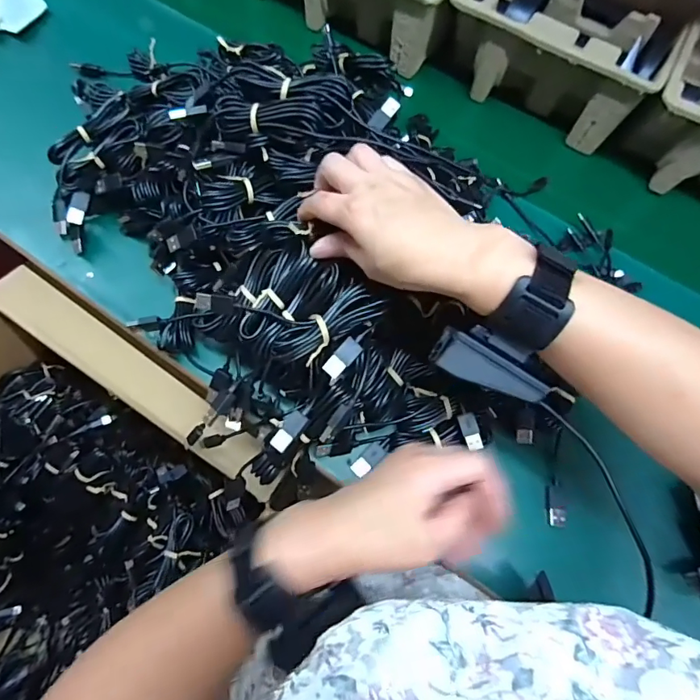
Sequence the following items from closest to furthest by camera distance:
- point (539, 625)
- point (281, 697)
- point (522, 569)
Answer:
point (281, 697) < point (539, 625) < point (522, 569)

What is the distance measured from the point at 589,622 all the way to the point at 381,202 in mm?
250

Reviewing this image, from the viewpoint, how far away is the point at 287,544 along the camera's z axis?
0.927 feet

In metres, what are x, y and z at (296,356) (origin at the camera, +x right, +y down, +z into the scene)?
(-0.040, 0.002, 0.335)

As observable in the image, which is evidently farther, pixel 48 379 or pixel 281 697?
pixel 48 379

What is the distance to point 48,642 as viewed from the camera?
0.575m

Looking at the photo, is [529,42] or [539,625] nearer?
[539,625]

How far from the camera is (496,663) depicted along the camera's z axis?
0.224 metres

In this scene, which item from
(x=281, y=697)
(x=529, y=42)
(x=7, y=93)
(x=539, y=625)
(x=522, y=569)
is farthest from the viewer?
(x=7, y=93)

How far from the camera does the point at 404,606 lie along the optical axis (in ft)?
0.831

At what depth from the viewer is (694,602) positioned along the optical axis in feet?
1.230

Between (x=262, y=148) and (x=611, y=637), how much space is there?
0.370 m

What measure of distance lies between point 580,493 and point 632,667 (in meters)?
0.178

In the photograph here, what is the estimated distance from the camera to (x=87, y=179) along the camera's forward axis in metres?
0.408

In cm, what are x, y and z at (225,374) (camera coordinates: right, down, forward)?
(-10.7, 1.8, 39.6)

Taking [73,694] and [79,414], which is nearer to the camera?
[73,694]

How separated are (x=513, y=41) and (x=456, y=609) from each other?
0.506 metres

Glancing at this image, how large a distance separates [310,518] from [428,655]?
0.095 meters

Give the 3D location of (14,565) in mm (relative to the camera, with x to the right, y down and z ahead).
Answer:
(-402, 253, 565)

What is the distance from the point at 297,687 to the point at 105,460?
1.382 ft

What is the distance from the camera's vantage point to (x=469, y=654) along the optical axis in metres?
0.229

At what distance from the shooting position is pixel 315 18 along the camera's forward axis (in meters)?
0.545

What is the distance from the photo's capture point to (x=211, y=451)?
0.435 m
